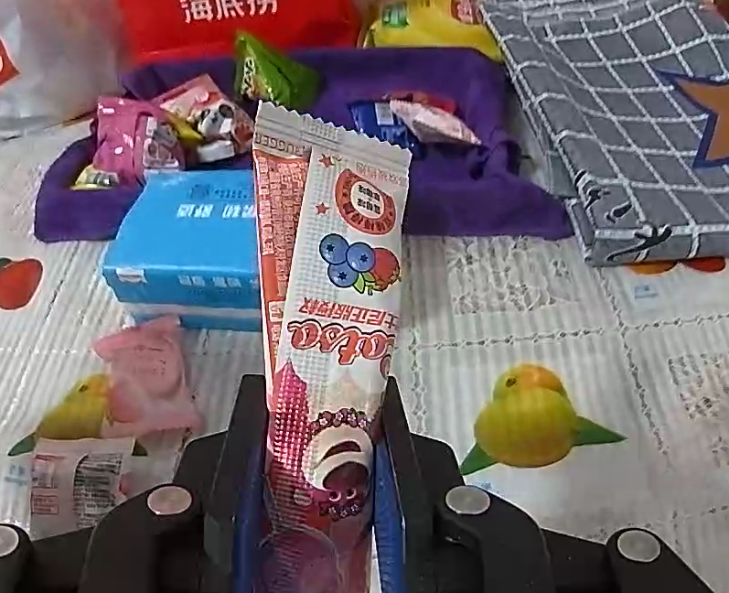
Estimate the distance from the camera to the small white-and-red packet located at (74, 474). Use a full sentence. Looking through the camera, the small white-and-red packet located at (74, 474) is about 23.9 cm away.
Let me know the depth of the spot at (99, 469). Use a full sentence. From the lens, the spot at (99, 469) is about 24.2 cm away.
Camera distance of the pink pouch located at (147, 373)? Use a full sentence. The distance between the lens and the pink pouch located at (147, 373) is 28.7 cm.
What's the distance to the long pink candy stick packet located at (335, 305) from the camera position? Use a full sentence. In camera coordinates, the long pink candy stick packet located at (335, 305) has a depth of 10.4 cm.
